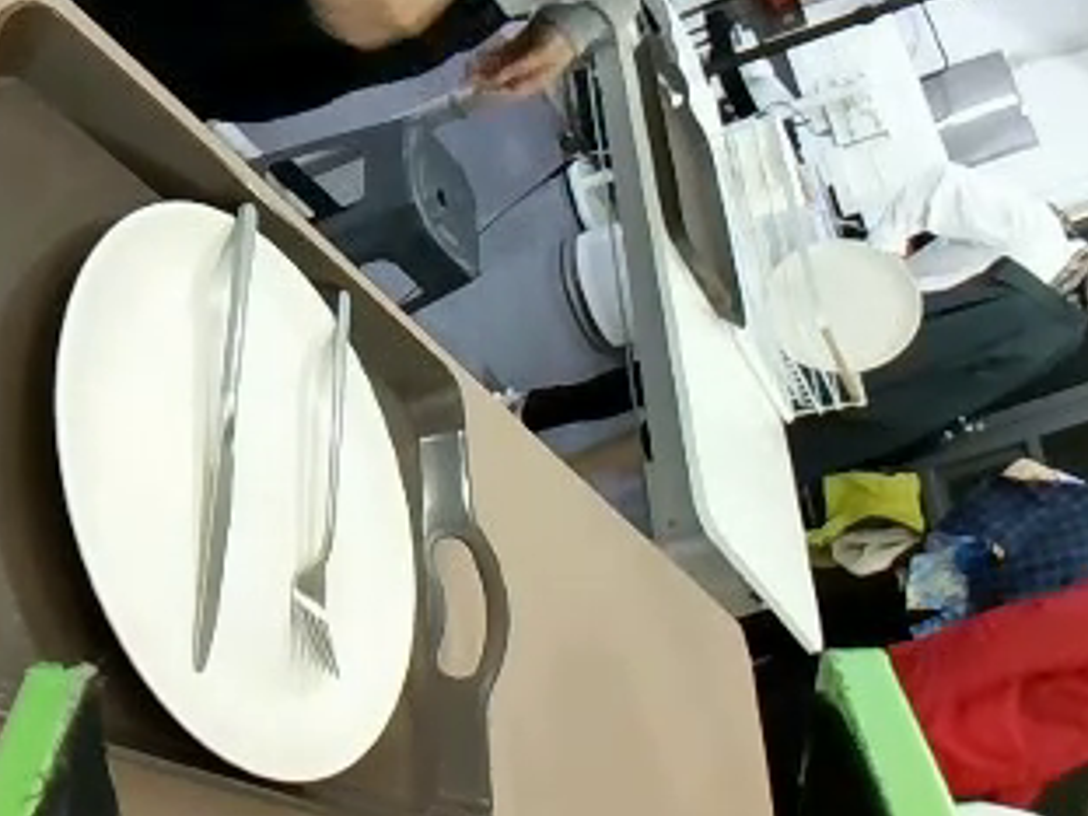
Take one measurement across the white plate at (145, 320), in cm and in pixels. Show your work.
True size ~ 25.0 cm
Edge pixels: (157, 208), (313, 779)
Size in pixels = sqrt((313 - 157)**2 + (779 - 208)**2) = 592 px
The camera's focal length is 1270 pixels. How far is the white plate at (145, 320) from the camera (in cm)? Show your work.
Distance from the camera = focal length * true size / size in pixels = 1270 * 25.0 / 592 = 53.6 cm
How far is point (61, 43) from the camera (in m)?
0.501
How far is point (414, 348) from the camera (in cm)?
71.8
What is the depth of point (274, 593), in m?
0.545
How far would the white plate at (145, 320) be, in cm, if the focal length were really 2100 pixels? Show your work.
Distance from the camera = focal length * true size / size in pixels = 2100 * 25.0 / 592 = 88.7 cm
